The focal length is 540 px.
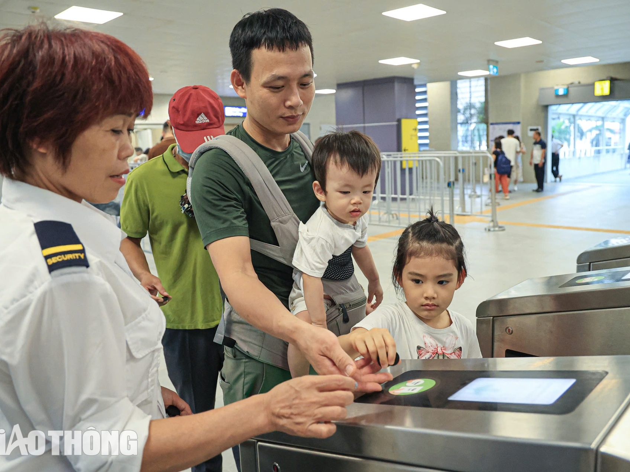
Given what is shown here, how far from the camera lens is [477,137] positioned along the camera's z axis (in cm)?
1703

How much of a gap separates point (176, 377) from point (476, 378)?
1315 millimetres

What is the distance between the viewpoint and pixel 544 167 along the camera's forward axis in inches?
523

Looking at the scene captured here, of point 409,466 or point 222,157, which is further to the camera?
point 222,157

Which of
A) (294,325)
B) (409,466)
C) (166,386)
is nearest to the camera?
(409,466)

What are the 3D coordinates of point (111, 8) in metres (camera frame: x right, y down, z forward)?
(-2.20, -2.47, 5.87)

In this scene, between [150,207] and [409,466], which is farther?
[150,207]

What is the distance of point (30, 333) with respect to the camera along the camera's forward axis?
718mm

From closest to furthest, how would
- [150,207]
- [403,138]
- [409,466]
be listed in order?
[409,466] → [150,207] → [403,138]

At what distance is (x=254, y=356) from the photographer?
1384 millimetres

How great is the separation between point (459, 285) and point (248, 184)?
2.46 feet

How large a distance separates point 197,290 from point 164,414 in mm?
1007

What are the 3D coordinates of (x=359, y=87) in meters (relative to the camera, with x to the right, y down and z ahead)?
(1.08, -3.63, 13.01)

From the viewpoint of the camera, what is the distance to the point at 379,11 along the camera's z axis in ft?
21.0

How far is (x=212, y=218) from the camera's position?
1.24m

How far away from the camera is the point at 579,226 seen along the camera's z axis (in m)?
7.74

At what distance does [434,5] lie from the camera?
6.19m

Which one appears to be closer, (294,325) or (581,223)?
(294,325)

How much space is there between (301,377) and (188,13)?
6178 millimetres

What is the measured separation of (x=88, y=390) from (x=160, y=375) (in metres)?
2.74

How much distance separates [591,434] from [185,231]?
158 cm

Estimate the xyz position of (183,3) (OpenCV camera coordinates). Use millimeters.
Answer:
(-1396, -2481, 5737)

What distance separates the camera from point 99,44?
0.81 meters
